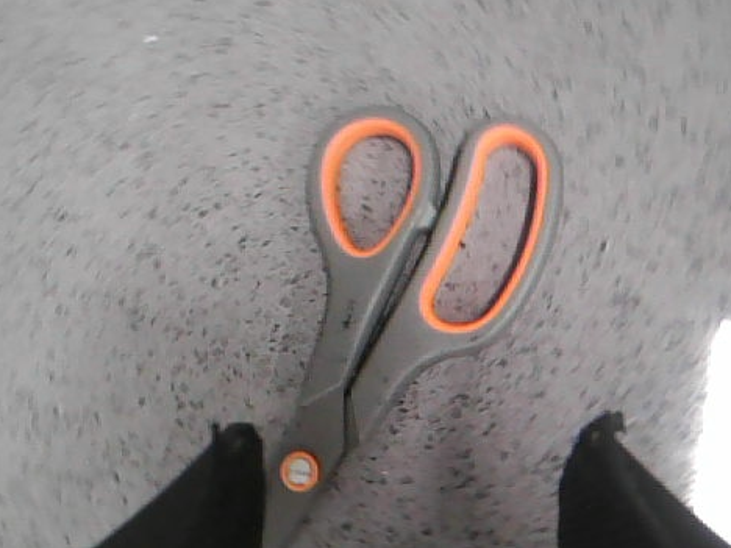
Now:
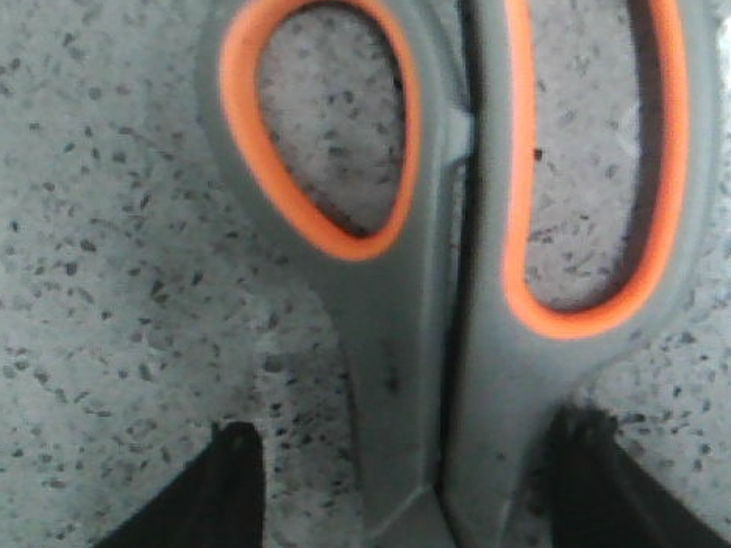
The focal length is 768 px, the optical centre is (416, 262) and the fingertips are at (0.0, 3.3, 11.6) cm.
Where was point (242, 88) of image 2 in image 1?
[333, 159]
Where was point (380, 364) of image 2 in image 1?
[344, 312]
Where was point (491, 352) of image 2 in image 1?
[400, 324]
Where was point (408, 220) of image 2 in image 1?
[386, 246]
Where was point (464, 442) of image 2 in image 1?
[369, 367]
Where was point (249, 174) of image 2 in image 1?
[319, 197]
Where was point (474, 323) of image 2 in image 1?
[398, 308]
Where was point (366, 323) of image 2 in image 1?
[345, 289]
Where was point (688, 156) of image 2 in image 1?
[527, 262]
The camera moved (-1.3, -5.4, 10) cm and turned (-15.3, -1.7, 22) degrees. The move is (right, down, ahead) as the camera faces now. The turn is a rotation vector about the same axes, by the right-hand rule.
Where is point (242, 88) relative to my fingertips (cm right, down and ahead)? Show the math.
Same point in image 1: (333, 159)
Lens distortion: small
With the camera's turn undone = (333, 159) rotated by (15.3, 1.7, -22) degrees = (275, -19)
Shift in y = -19 - 88 = -107 px
Pixels from centre = -19 - 262 = -281 px
Depth = (focal length * move down - pixels from centre * move ahead) / shift = (768 * (-5.4) - (-281) * 10) / (-107) = (-4147.2 - (-2810)) / (-107) = -1337.2 / (-107) = 12.5 cm
Right of the camera = (x - centre x) * depth / focal length = (242 - 416) * 12.5 / 768 = -2.8 cm
Down from the camera = (y - centre y) * depth / focal length = (88 - 262) * 12.5 / 768 = -2.8 cm
Offset = (right, down, depth) - fingertips = (-2.8, -2.8, 12.5) - (0.0, 3.3, 11.6) = (-2.8, -6.1, 0.9) cm
Is that point where the fingertips would close? no
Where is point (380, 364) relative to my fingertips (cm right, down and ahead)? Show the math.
Same point in image 1: (344, 312)
Lens distortion: small
With the camera's turn undone = (344, 312) rotated by (15.3, 1.7, -22) degrees = (350, 129)
Shift in y = 129 - 364 = -235 px
Pixels from centre = 129 - 262 = -133 px
Depth = (focal length * move down - pixels from centre * move ahead) / shift = (768 * (-5.4) - (-133) * 10) / (-235) = (-4147.2 - (-1330)) / (-235) = -2817.2 / (-235) = 12.0 cm
Right of the camera = (x - centre x) * depth / focal length = (380 - 416) * 12.0 / 768 = -0.6 cm
Down from the camera = (y - centre y) * depth / focal length = (364 - 262) * 12.0 / 768 = 1.6 cm
Offset = (right, down, depth) - fingertips = (-0.6, 1.6, 12.0) - (0.0, 3.3, 11.6) = (-0.6, -1.7, 0.4) cm
Is that point where the fingertips would close? maybe
